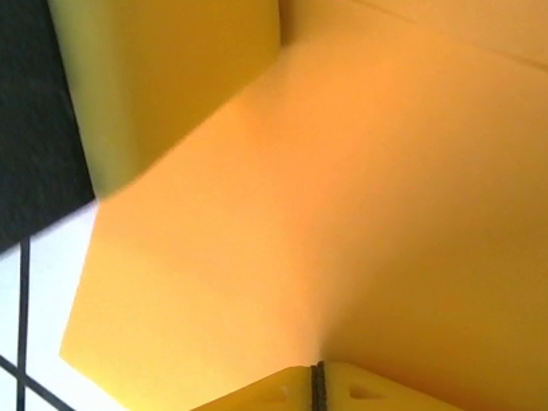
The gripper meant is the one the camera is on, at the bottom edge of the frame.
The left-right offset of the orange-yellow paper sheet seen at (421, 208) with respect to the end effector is 1.5 centimetres to the right.
